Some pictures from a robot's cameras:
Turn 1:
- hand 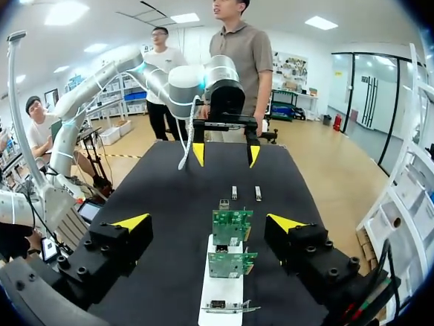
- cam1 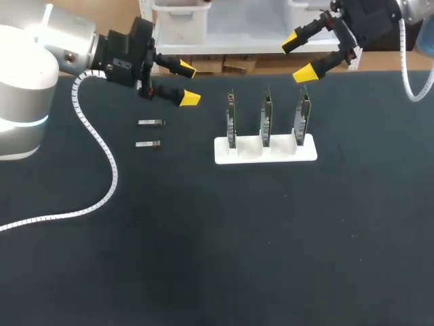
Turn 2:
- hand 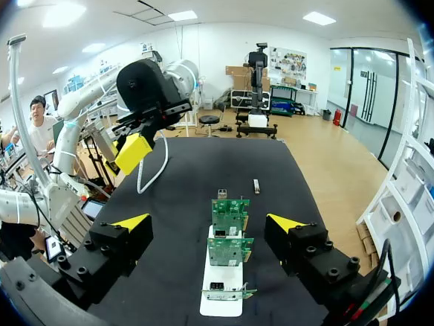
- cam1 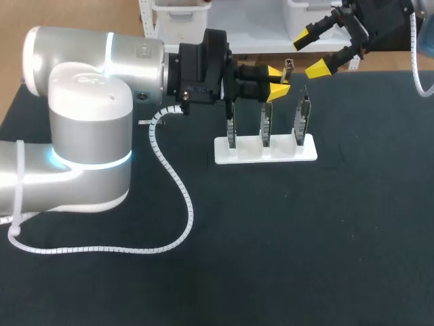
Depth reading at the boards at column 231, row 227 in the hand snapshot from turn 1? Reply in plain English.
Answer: The z-distance from the camera to the boards at column 231, row 227 in the hand snapshot from turn 1 is 261 mm.
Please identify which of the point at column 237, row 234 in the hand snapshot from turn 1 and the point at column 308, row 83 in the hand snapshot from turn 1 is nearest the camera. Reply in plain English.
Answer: Of the point at column 237, row 234 in the hand snapshot from turn 1 and the point at column 308, row 83 in the hand snapshot from turn 1, nearest the camera position is the point at column 237, row 234 in the hand snapshot from turn 1.
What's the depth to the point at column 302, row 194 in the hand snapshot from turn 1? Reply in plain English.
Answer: The point at column 302, row 194 in the hand snapshot from turn 1 lies at roughly 461 mm from the camera.
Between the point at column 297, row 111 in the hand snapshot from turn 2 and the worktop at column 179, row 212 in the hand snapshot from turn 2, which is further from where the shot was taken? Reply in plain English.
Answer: Comparing how far the worktop at column 179, row 212 in the hand snapshot from turn 2 and the point at column 297, row 111 in the hand snapshot from turn 2 are from the camera, the farther is the point at column 297, row 111 in the hand snapshot from turn 2.
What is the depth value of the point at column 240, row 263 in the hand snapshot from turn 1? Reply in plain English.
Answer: The camera sees the point at column 240, row 263 in the hand snapshot from turn 1 at a depth of 194 mm.
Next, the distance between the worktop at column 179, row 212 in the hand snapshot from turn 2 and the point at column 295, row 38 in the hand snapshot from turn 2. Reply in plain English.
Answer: The 3D distance between the worktop at column 179, row 212 in the hand snapshot from turn 2 and the point at column 295, row 38 in the hand snapshot from turn 2 comes to 4618 mm.
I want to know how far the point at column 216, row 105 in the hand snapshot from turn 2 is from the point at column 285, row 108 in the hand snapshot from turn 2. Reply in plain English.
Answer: distance from the point at column 216, row 105 in the hand snapshot from turn 2 to the point at column 285, row 108 in the hand snapshot from turn 2 is roughly 1686 mm
